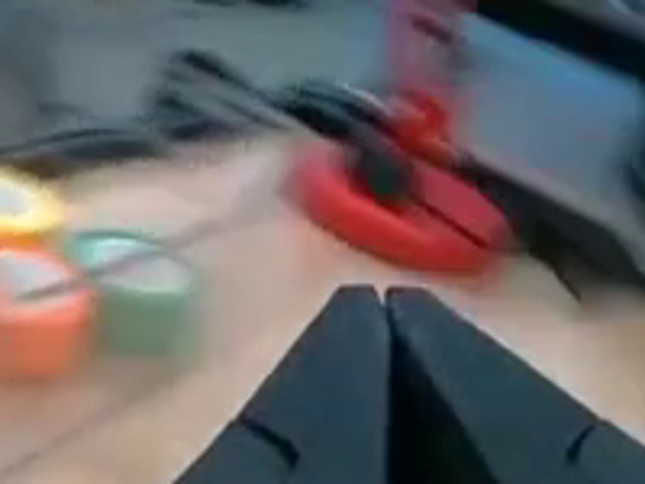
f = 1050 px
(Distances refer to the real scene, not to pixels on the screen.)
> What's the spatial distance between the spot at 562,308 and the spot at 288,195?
Looks like 18.4 centimetres.
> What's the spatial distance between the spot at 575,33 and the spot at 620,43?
Looks like 5.0 centimetres.
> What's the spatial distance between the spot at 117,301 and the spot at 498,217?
Looks like 30.0 centimetres.
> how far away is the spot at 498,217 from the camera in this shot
Maybe 69.5 centimetres.
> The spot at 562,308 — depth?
About 65.5 centimetres from the camera.
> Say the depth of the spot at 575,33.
Maybe 114.7 centimetres.
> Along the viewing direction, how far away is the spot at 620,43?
The depth is 112.8 centimetres.
